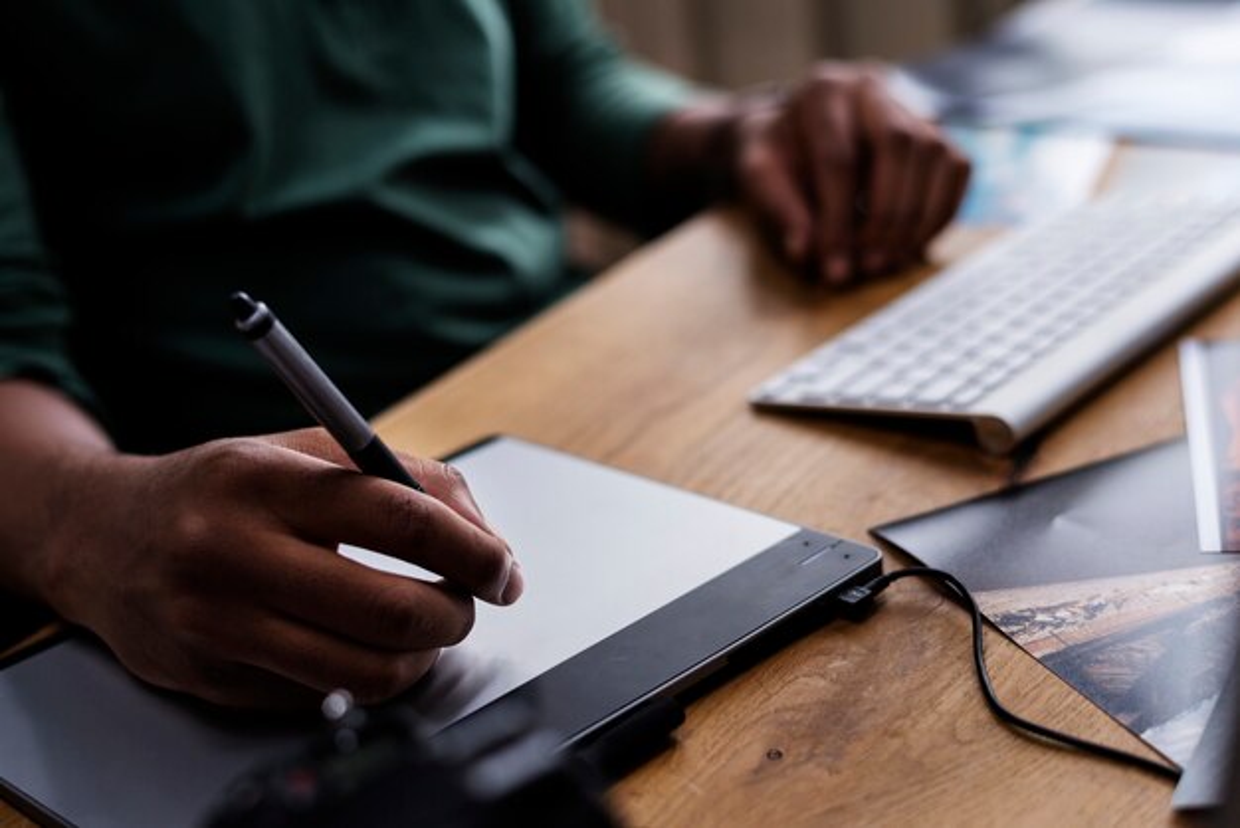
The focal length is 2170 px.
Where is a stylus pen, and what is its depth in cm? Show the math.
Pixel: (317, 391)
Edges: (232, 296), (416, 490)
Apparent span = √((416 - 232)² + (490 - 296)²) = 267 px
True span ≈ 9.5 cm
Distance from the camera = focal length · true span / apparent span = 2170 · 9.5 / 267 = 77.2 cm
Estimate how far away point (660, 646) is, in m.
0.81
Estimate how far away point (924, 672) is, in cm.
80.4
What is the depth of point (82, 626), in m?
0.87
